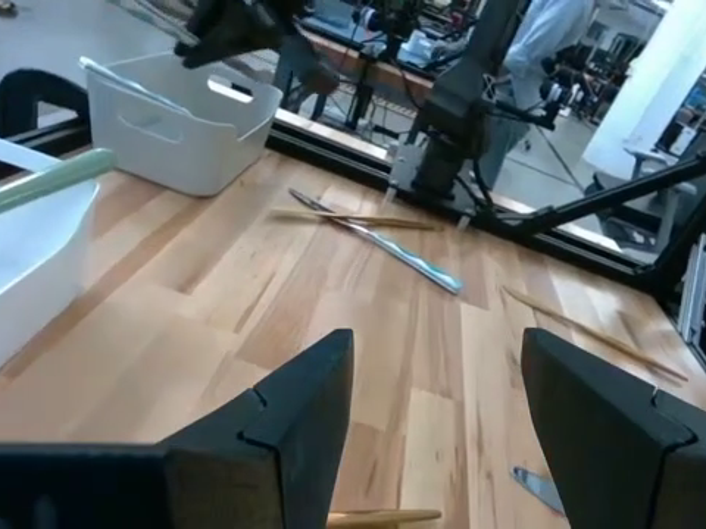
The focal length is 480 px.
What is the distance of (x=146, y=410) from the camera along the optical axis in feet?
0.92

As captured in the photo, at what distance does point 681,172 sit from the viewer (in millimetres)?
575

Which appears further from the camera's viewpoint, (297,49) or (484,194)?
(484,194)

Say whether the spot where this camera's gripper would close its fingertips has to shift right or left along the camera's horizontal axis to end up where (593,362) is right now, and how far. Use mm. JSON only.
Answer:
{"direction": "right", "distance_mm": 22}

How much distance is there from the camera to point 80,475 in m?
0.04

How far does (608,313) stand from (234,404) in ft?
1.98

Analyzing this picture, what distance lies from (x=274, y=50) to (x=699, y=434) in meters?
0.37

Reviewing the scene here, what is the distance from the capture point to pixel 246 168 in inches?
22.99

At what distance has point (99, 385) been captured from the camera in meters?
0.28

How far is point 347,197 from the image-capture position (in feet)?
1.99

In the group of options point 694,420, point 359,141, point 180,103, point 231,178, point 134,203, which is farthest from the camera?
point 359,141

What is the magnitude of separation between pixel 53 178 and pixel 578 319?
0.51 m

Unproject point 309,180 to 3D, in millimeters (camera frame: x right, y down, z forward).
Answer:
(-53, -107, 613)

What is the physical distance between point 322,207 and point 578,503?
1.632ft

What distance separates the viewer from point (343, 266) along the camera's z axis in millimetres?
470

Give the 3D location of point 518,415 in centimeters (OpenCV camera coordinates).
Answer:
(13.1, 12.0, 36.6)

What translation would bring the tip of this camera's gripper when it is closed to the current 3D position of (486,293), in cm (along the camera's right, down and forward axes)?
(12.5, 1.2, 40.5)

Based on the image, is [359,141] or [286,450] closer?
[286,450]

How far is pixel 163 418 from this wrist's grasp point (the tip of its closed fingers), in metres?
0.22

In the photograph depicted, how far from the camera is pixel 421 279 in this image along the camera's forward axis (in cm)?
49.4

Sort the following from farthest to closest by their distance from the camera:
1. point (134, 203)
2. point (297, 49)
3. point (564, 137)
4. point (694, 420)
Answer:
point (564, 137) > point (134, 203) > point (297, 49) > point (694, 420)

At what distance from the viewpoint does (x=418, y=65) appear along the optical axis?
1702 mm

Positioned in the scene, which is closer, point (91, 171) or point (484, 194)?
point (91, 171)

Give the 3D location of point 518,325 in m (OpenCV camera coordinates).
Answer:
(0.171, 0.063, 0.477)

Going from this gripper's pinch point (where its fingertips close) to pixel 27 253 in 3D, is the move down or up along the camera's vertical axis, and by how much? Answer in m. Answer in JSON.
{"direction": "up", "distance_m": 0.027}

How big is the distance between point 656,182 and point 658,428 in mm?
652

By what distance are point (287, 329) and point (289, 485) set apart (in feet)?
1.03
